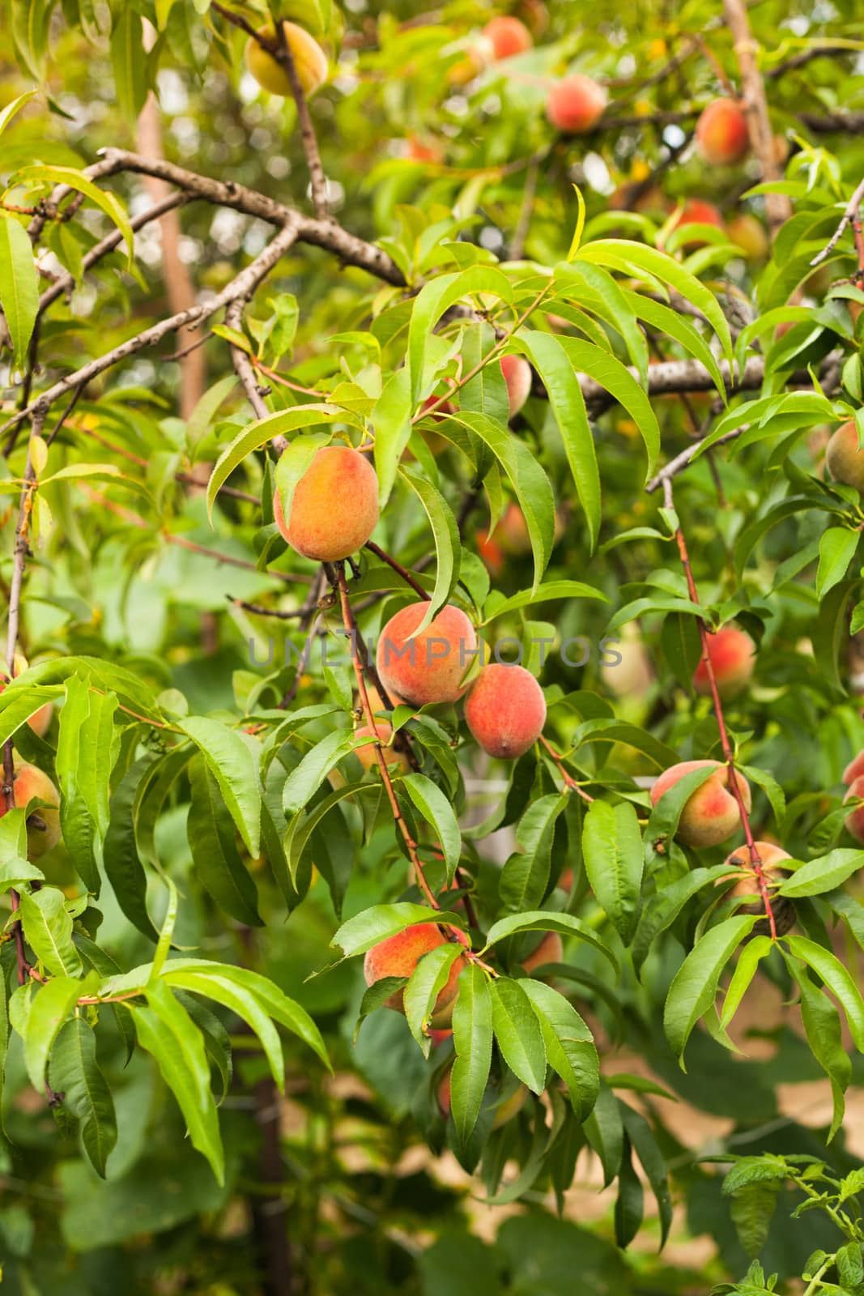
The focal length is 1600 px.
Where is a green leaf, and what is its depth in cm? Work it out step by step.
Position in the image: (568, 420)
Edge pixels: (544, 334), (593, 547)
Size in pixels = sqrt((593 - 544)**2 + (547 - 334)**2) = 219 px
Actual size ~ 11.0 cm
Depth = focal length * actual size / size in pixels = 1600 * 11.0 / 219 = 80.4 cm
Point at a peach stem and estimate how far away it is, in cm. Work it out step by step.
Position in the image: (718, 712)
Edge pixels: (667, 479), (772, 937)
Size in pixels = sqrt((772 - 667)**2 + (937 - 479)**2) = 470 px
Actual size ~ 28.5 cm
Depth = focal length * actual size / size in pixels = 1600 * 28.5 / 470 = 97.0 cm
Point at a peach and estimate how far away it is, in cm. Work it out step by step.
Position in the image: (332, 505)
Edge pixels: (307, 557), (358, 451)
Size in pixels = sqrt((358 - 307)**2 + (557 - 451)**2) = 118 px
Actual size ~ 6.2 cm
Depth = focal length * actual size / size in pixels = 1600 * 6.2 / 118 = 84.1 cm
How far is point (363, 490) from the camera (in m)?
0.849
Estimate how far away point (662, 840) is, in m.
0.917
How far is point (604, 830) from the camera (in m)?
0.885
